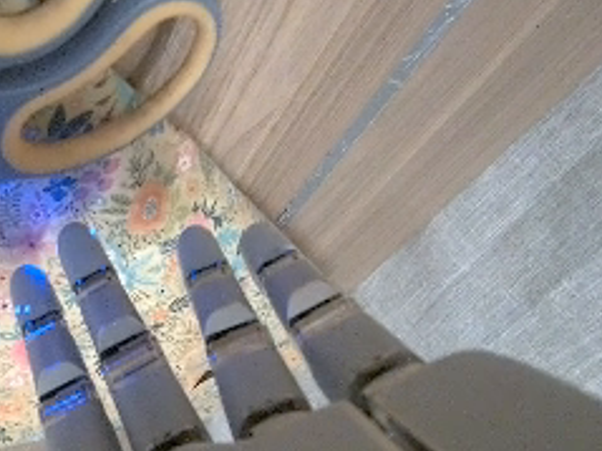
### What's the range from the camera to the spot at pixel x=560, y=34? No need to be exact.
17 in

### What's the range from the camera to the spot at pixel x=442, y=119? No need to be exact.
16 in

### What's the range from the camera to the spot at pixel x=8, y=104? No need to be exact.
5 in

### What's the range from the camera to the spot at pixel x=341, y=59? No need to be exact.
11 in

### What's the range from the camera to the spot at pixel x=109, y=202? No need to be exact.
8 in

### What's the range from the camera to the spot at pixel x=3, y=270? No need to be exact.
7 in

